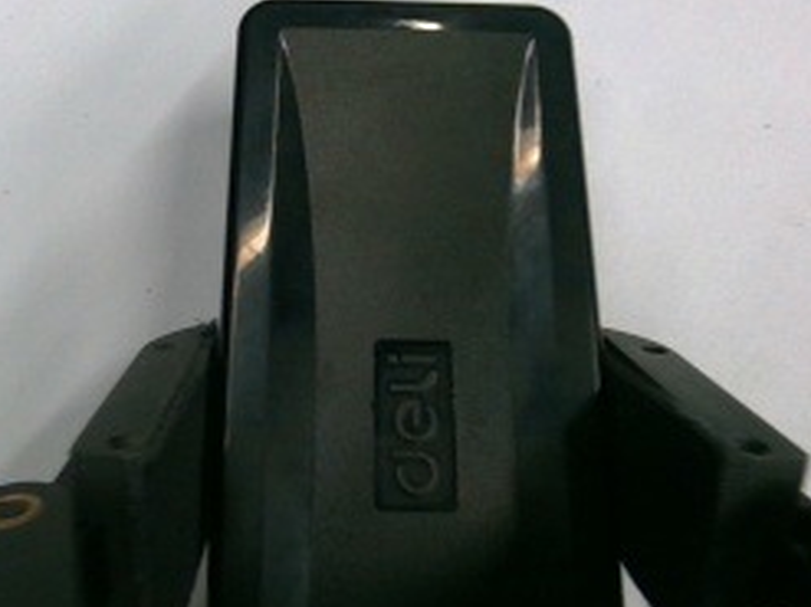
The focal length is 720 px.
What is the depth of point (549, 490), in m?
0.079
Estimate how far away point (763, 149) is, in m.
0.132
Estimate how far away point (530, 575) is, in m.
0.076
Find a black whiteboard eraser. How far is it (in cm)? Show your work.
Position in the image: (415, 385)
Edge pixels: (228, 362), (595, 362)
Span in pixels = 595 − 228 = 367 px
True span ≈ 4.2 cm
Depth = focal length × true span ÷ span in pixels = 720 × 4.2 ÷ 367 = 8.2 cm
